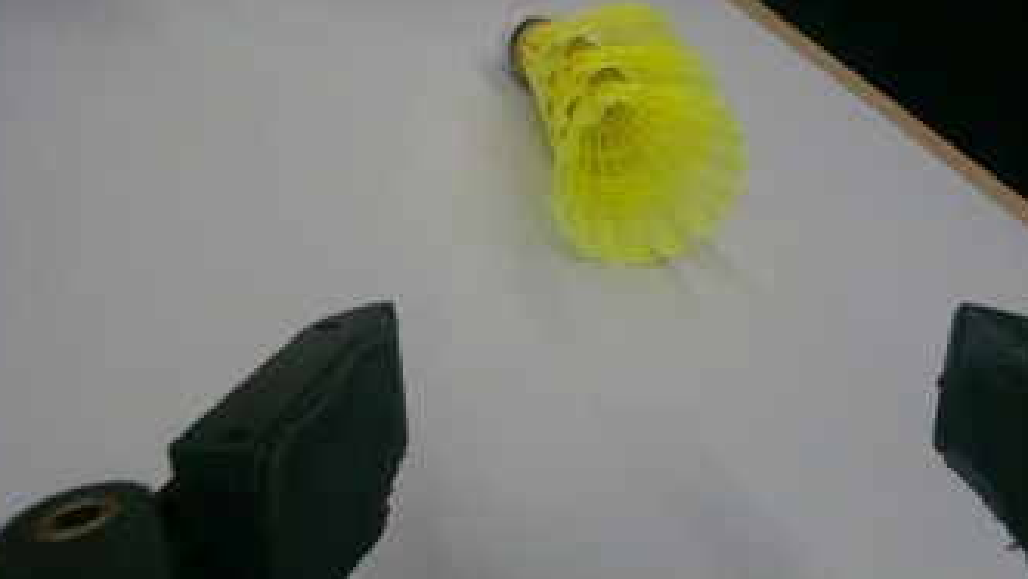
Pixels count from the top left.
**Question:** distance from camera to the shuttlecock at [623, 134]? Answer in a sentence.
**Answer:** The distance between the lens and the shuttlecock at [623, 134] is 24.6cm.

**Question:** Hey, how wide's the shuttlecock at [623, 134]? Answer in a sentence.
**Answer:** Side to side, the width of the shuttlecock at [623, 134] is about 5.6cm.

